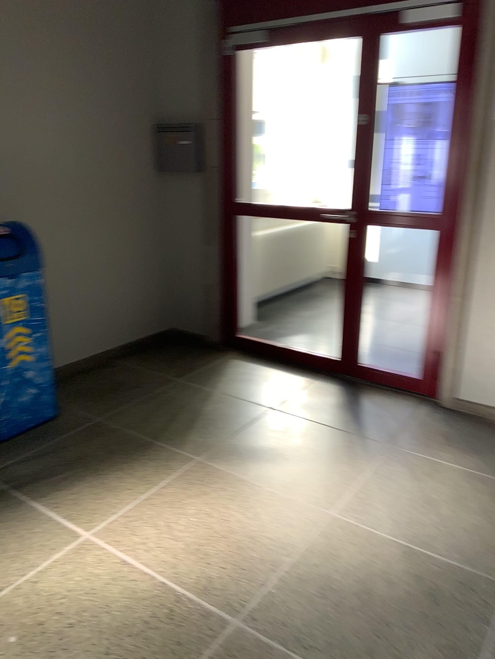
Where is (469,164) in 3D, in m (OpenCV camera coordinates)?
(1.16, -0.85, 2.88)

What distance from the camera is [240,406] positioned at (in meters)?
3.24

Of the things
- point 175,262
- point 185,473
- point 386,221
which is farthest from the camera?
point 175,262

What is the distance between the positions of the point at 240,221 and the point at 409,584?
9.46 feet

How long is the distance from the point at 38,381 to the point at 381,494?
1828mm

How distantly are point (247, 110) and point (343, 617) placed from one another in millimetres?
3422

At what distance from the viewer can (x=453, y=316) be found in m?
3.10

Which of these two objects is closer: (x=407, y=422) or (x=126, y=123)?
(x=407, y=422)

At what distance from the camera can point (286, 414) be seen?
10.3 feet

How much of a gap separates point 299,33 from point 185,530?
112 inches

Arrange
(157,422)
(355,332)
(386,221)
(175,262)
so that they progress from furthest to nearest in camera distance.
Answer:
(175,262), (355,332), (386,221), (157,422)

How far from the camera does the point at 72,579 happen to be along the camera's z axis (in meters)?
1.93

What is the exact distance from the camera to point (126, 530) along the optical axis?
7.14 ft

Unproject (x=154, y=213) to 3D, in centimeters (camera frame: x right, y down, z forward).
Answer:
(-70, -85, 411)

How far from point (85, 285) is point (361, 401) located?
1.96 m

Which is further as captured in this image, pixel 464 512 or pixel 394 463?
pixel 394 463

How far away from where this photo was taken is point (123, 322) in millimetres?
4059

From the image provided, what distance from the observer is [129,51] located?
3.64 meters

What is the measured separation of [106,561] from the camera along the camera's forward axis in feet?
6.60

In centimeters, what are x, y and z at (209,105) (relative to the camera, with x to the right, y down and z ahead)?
(-27, -153, 379)

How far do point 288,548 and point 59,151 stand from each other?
2.64 meters

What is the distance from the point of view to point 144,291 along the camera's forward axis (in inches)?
165

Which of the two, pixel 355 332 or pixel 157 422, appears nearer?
pixel 157 422
